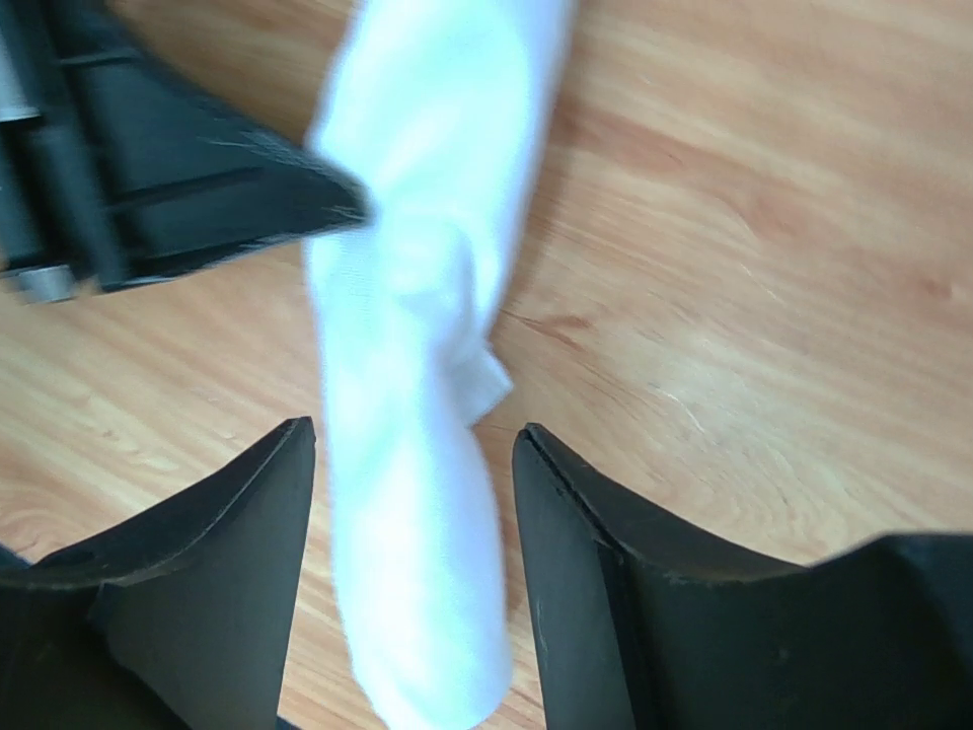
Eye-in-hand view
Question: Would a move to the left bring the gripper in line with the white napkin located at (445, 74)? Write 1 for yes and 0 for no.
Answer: 0

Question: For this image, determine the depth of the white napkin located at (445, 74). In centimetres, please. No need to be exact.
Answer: About 19 cm

